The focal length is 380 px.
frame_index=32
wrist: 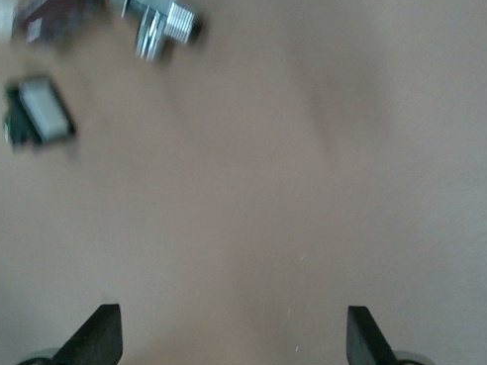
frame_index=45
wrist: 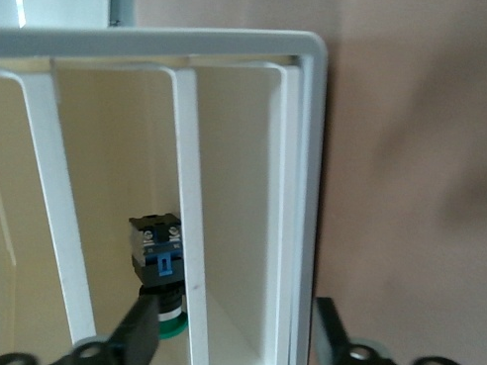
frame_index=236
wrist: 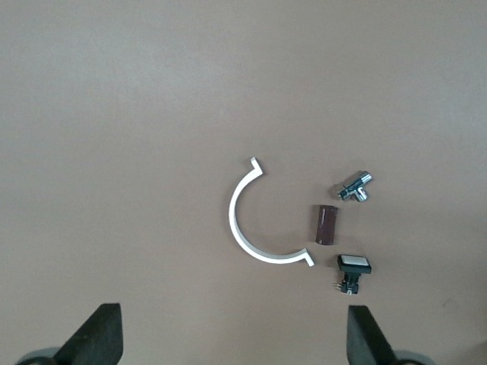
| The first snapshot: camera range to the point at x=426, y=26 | 0.202m |
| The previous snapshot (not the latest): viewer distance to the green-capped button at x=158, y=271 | 0.335m |
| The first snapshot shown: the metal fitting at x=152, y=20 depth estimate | 0.240m |
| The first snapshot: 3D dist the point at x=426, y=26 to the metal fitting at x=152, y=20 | 0.160m |
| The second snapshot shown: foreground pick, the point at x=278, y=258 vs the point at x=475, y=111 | the point at x=475, y=111 |
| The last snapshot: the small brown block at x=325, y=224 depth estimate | 0.612m |
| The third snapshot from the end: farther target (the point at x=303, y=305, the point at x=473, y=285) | the point at x=303, y=305 |
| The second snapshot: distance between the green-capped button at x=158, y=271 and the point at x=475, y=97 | 0.271m |
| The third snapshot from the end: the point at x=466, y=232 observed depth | 0.228m |
